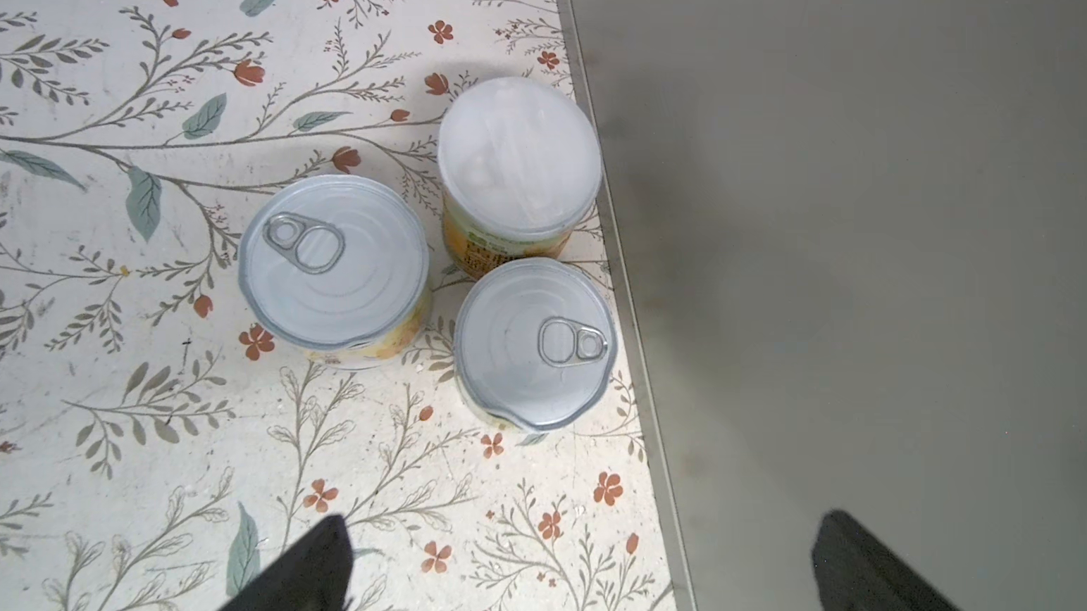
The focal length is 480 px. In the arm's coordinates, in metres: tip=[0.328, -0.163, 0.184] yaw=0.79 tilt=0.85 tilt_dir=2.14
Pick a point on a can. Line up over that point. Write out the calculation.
Can: at (336, 288)
Where the gripper would land: (499, 493)
Error right in the picture ≈ -0.079 m
Error up in the picture ≈ 0.080 m
Picture right, in the arm's axes = (cos(yaw), sin(yaw)) = (cos(0.79), sin(0.79)) = (0.704, 0.710)
Picture up, in the arm's axes = (-sin(yaw), cos(yaw)) = (-0.710, 0.704)
Move = error right * picture right + error up * picture up = -0.079 * (0.704, 0.710) + 0.080 * (-0.710, 0.704) = (-0.112, 0.000) m
Target = tip + move = (0.328, -0.163) + (-0.112, 0.000) = (0.216, -0.163) m
Length of the move = sqrt((-0.112)^2 + 0.000^2) = 0.112 m
Lined up already (within 0.02 m)? 0.112 >= 0.02, so no
